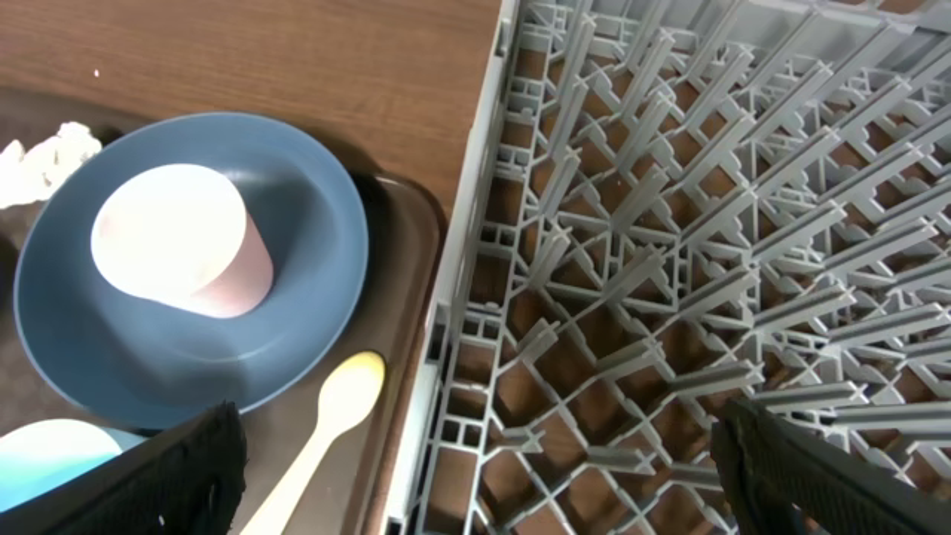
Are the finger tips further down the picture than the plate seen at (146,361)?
Yes.
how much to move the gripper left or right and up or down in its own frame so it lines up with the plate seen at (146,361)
207 mm to the left, then 110 mm down.
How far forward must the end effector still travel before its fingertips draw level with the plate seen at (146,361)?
Around 177 mm.
